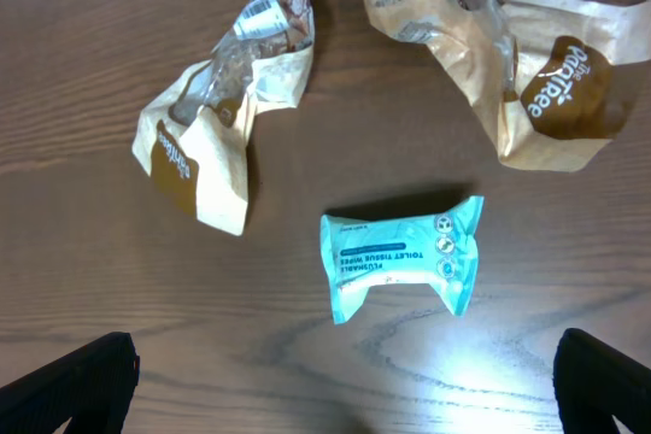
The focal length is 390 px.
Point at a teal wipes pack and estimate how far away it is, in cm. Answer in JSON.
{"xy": [416, 248], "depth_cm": 27.0}
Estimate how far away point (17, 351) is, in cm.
45.1
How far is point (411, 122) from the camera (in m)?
0.310
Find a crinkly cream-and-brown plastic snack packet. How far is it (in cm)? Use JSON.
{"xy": [544, 59], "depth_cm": 24.6}
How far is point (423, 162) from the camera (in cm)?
31.0
